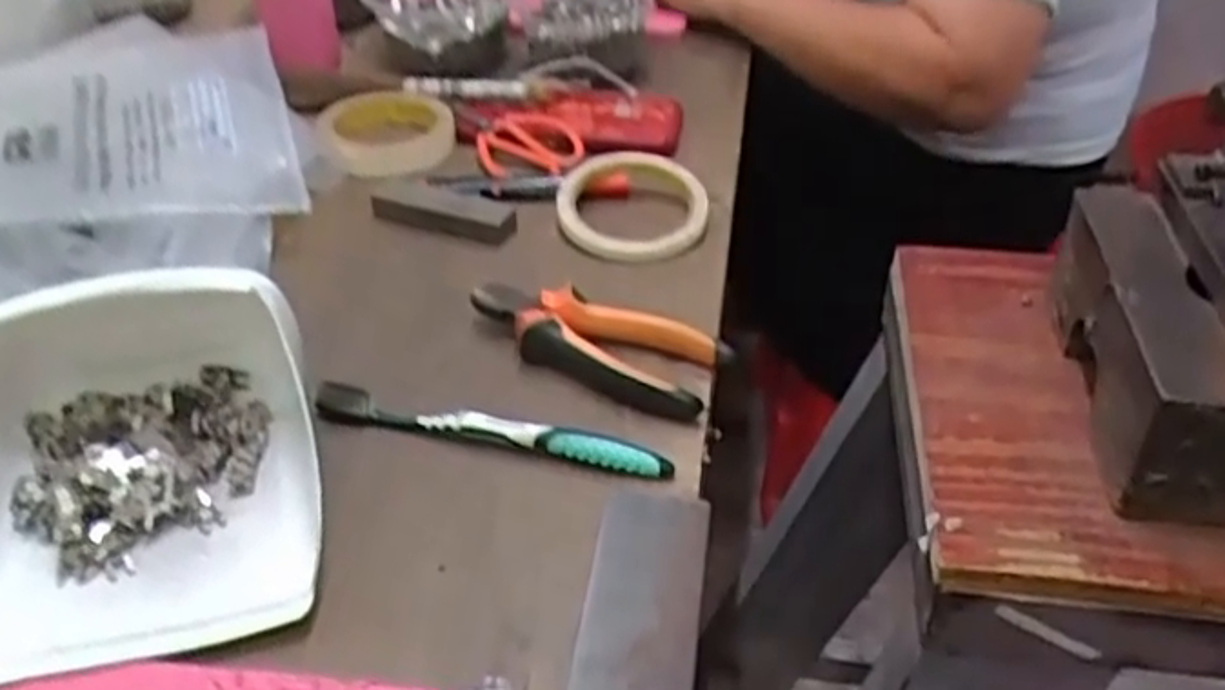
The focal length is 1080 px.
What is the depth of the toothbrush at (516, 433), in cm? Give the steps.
Edge pixels: (316, 399), (673, 467)
True size across the view: about 18.3 cm
Apparent size = sqrt((673 - 316)^2 + (467 - 399)^2) = 363 px
Distance = focal length * true size / apparent size = 1080 * 18.3 / 363 = 54.4 cm
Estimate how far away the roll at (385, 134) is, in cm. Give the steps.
Edge pixels: (319, 140), (454, 125)
True size across the view: about 10.1 cm
Apparent size = sqrt((454 - 319)^2 + (140 - 125)^2) = 136 px
Distance = focal length * true size / apparent size = 1080 * 10.1 / 136 = 80.2 cm
